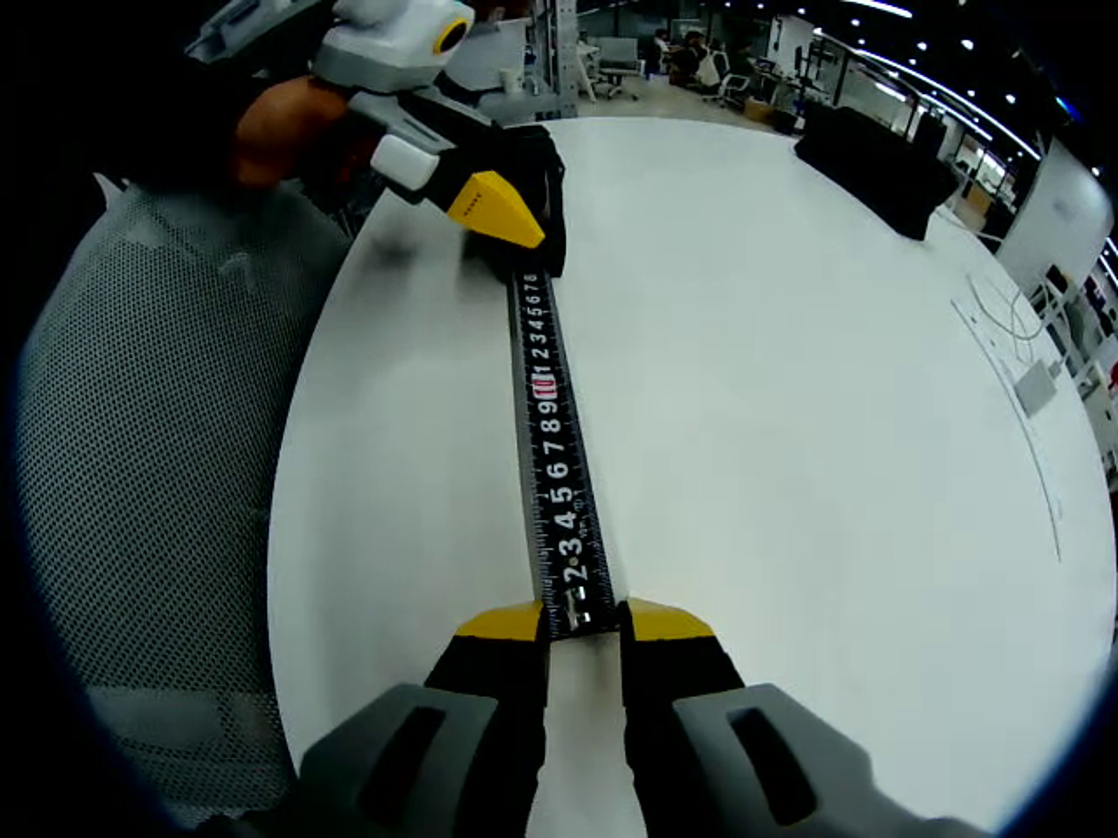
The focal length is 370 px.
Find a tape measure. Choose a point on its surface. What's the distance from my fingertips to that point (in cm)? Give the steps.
Where the fingertips would meet: at (584, 597), depth ≈ 12.5 cm
Tape measure: at (561, 514), depth ≈ 13.0 cm
Ahead = object depth - fingertip depth = 13.0 - 12.5 = 0.5 cm
Right of the fingertips ≈ -0.8 cm
Down from the fingertips ≈ -3.1 cm
Straight-line distance = √(ahead² + right² + down²) = √(0.5² + (-0.8)² + (-3.1)²) = 3.2 cm
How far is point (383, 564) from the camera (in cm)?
13.4
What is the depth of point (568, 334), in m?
0.19
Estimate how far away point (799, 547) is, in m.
0.13
